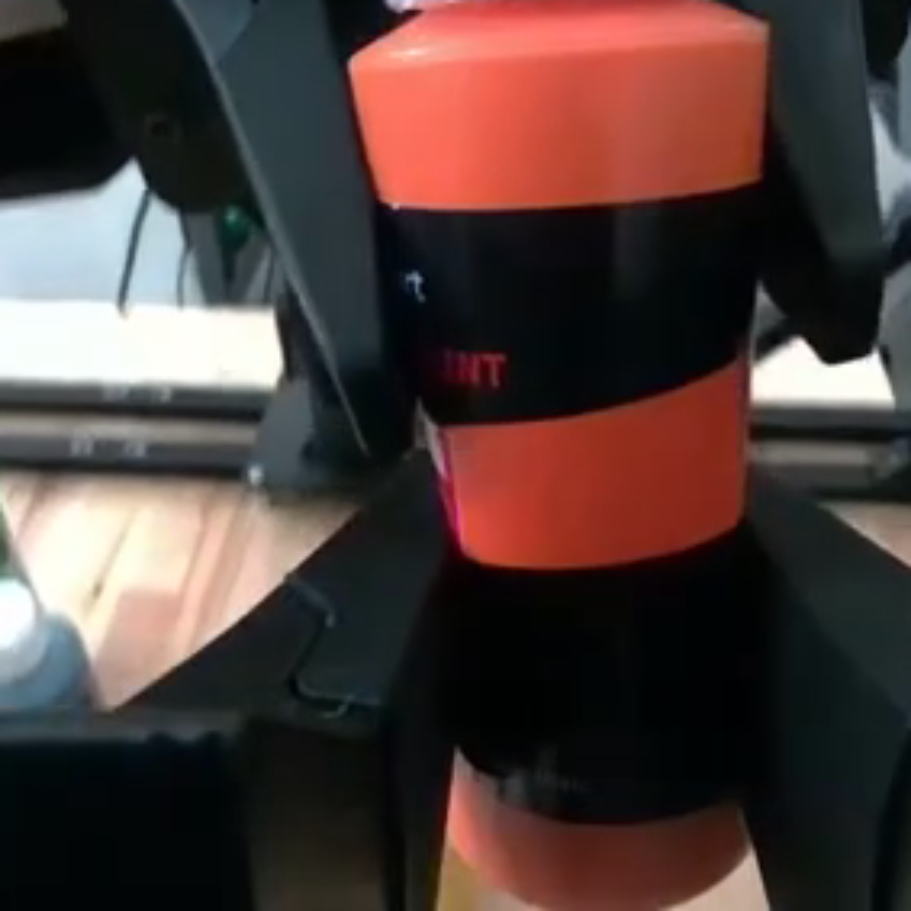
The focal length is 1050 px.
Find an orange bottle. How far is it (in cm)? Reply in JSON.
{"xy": [561, 94], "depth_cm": 6.8}
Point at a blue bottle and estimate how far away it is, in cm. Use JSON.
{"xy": [24, 671], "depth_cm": 38.1}
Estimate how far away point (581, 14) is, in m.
0.072
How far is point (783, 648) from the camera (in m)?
0.080
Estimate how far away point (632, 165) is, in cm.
7.0
